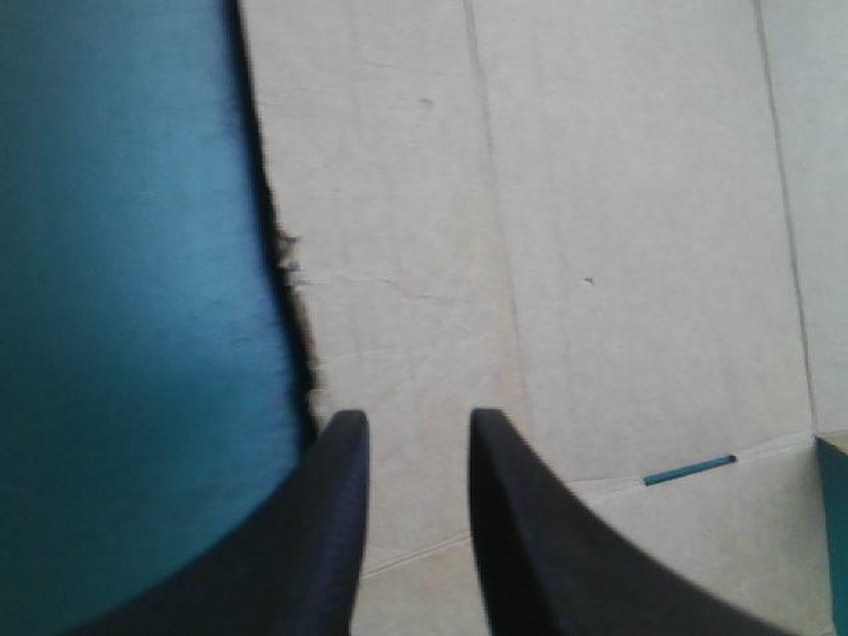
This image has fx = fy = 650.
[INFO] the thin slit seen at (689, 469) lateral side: Right
